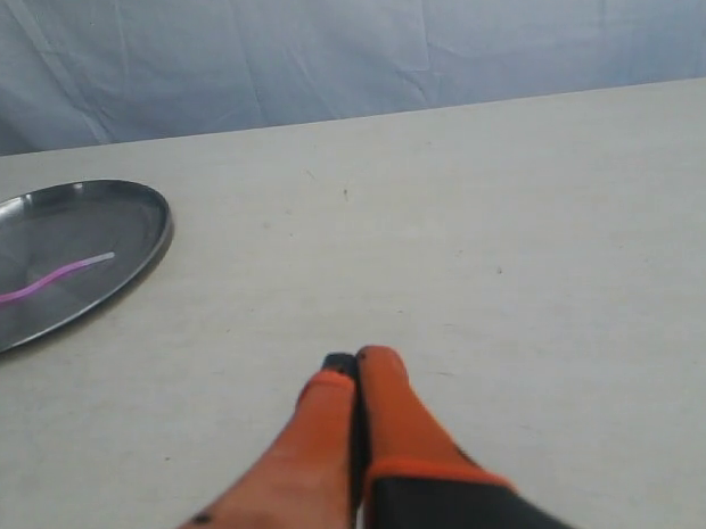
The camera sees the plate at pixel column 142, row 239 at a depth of 50.1 cm.
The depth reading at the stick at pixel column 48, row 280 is 47.4 cm.
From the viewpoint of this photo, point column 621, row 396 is 30.1 cm away.
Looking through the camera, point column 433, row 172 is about 52.1 cm away.
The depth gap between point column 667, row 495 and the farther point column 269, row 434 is 6.0 cm.
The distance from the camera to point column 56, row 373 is 38.4 cm.
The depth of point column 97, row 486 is 30.9 cm.
